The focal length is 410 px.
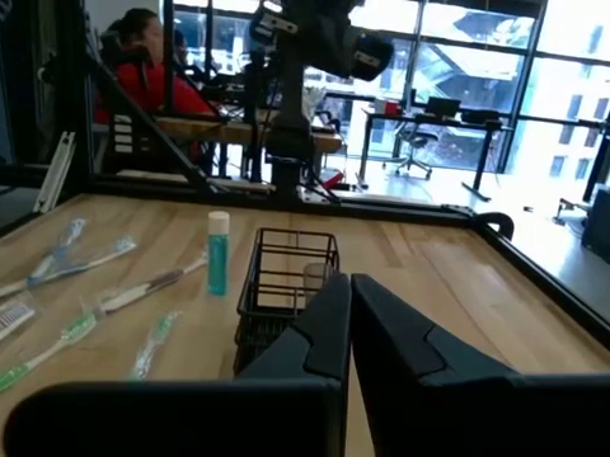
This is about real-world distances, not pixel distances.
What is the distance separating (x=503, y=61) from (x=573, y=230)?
190.4 centimetres

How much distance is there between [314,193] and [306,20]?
362 mm

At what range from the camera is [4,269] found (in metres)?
0.462

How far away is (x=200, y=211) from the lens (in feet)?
2.332

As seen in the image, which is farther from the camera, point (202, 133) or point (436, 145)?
point (436, 145)

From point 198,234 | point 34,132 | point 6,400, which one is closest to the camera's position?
point 6,400

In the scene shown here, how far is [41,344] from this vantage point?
355 mm

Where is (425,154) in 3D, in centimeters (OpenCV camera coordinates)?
(128.4, -79.5, 437.7)

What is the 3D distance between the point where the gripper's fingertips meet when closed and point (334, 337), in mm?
39

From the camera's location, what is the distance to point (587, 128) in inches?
165.93

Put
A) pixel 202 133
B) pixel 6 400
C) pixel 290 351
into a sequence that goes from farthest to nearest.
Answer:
pixel 202 133 > pixel 6 400 > pixel 290 351

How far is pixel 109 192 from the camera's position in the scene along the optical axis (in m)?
0.738

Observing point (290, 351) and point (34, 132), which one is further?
point (34, 132)

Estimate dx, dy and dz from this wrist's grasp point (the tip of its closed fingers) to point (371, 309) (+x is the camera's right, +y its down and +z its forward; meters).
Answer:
(-0.001, -0.002, -0.027)

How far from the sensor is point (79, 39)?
0.648 metres

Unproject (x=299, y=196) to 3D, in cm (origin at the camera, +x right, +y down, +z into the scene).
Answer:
(-1.0, -5.9, 75.6)

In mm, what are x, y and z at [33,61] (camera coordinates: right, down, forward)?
(-2145, -1323, 3302)

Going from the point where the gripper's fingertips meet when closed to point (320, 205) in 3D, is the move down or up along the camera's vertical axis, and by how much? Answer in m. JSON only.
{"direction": "up", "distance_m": 0.060}

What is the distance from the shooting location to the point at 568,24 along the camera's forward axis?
158.52 inches

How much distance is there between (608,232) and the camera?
291.5 cm

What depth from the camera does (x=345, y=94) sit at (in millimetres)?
4316

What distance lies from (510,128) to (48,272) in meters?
4.763

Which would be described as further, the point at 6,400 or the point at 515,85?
the point at 515,85

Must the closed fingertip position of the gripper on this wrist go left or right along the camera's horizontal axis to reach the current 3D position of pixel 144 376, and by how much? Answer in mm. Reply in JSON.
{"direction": "left", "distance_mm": 142}

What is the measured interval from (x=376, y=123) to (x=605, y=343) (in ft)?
13.048

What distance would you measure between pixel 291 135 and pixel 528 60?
443.9 cm

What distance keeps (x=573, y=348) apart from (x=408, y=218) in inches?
14.83
